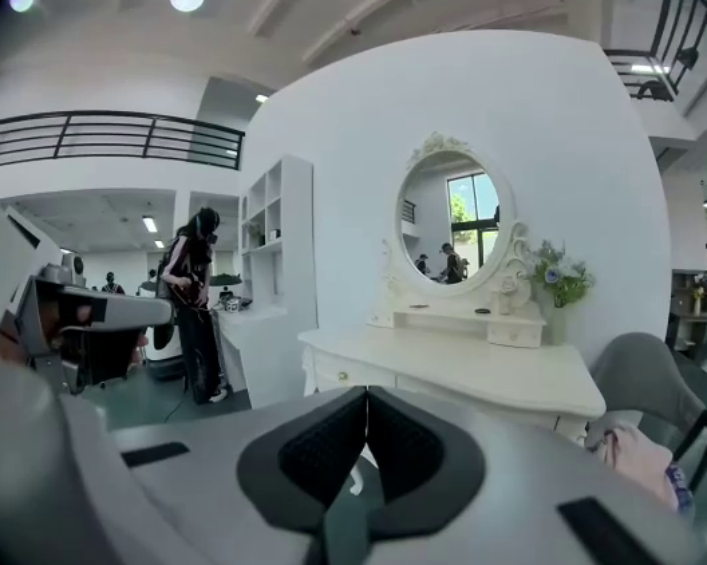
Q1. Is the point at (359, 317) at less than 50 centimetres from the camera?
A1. no

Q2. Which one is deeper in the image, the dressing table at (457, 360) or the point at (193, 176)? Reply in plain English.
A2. The point at (193, 176) is more distant.

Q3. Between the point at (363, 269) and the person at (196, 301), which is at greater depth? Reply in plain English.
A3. The person at (196, 301) is deeper.

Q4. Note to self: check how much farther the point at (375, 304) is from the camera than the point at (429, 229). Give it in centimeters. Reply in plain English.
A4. Something like 20.5 centimetres.

